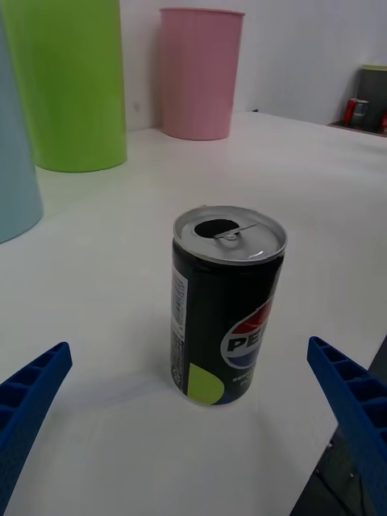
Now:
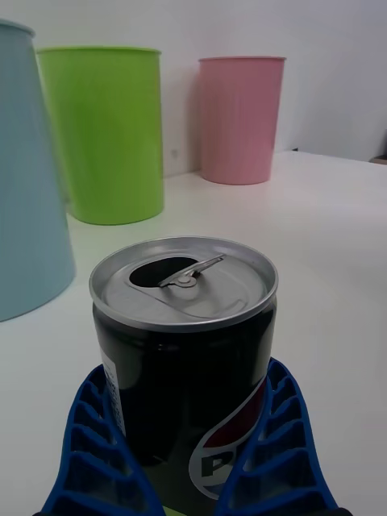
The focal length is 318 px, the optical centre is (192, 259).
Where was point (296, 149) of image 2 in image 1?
[256, 110]
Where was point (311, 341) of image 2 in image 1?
hidden
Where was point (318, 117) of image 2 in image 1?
[277, 79]
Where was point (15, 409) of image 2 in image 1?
[1, 314]
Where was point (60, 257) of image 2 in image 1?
[30, 195]
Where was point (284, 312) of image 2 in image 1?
hidden
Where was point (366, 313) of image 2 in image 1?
[300, 243]
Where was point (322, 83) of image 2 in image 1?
[282, 44]
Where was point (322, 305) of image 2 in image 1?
hidden
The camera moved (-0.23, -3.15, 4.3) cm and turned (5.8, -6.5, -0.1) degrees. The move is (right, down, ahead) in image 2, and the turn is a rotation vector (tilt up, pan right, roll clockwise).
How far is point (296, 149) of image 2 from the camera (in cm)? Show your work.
Same point in image 1: (256, 110)
Lens distortion: small
Corrected for the turn = (256, 110) rotated by (-5.8, 6.5, 0.1) degrees = (291, 144)
Disparity in x = 291 - 296 = -5 px, too small to triangulate
Depth by eye ≈ 95.9 cm
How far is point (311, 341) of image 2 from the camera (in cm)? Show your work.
Same point in image 1: hidden, so can't triangulate
Depth by eye ≈ 25.4 cm
